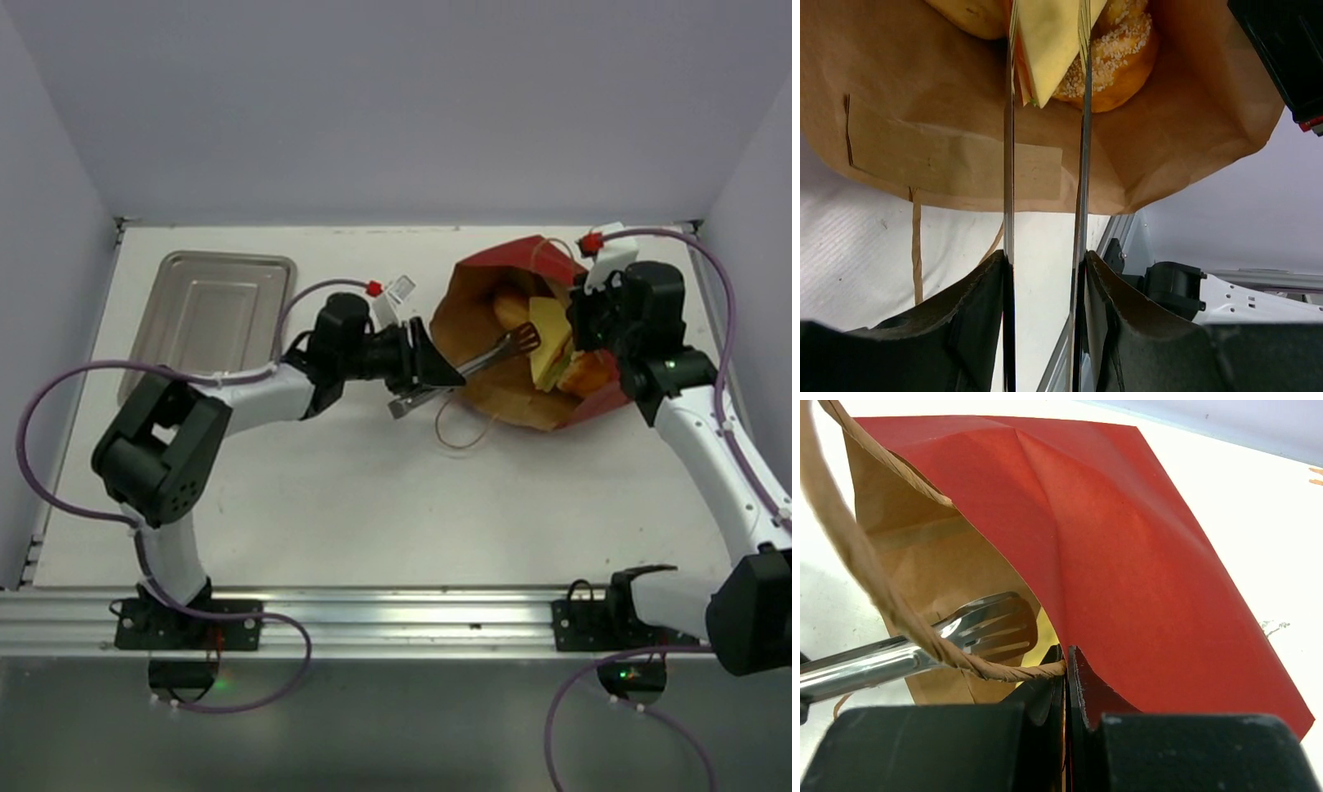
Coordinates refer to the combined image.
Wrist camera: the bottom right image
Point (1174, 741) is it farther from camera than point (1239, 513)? no
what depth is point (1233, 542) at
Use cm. Its depth is about 41.0 centimetres.
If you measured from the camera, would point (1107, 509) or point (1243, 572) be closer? The nearer one is point (1107, 509).
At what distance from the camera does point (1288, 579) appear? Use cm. Roughly 40.0 centimetres from the viewpoint.
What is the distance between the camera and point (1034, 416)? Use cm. 45.0 centimetres, roughly.
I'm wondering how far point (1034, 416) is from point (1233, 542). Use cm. My estimate is 32.2 centimetres.
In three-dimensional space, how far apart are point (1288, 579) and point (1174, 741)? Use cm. 45.7 centimetres
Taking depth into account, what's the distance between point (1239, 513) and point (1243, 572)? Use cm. Roughly 8.3 centimetres in a straight line.
